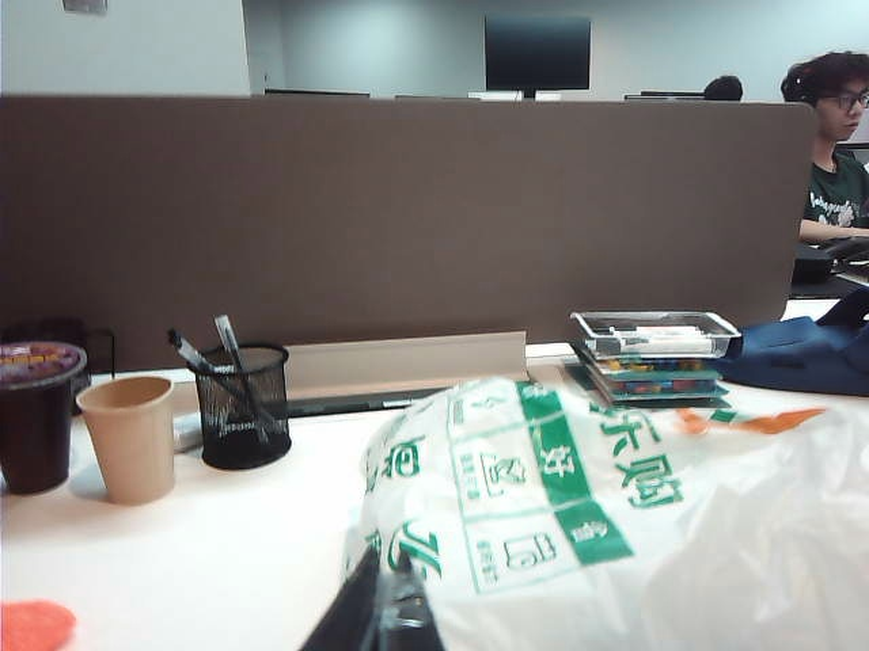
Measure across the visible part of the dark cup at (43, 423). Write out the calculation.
True span ≈ 12.9 cm
Edge pixels: (43, 342), (43, 490)
Span in pixels = 490 − 342 = 148 px
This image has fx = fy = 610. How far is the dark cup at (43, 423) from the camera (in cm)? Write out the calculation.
Depth = focal length × true span / span in pixels = 610 × 12.9 / 148 = 53.2 cm
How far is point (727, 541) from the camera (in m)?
0.256
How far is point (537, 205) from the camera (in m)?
0.794
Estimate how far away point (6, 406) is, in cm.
48.5
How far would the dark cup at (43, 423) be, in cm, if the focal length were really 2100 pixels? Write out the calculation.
Depth = focal length × true span / span in pixels = 2100 × 12.9 / 148 = 183.0 cm
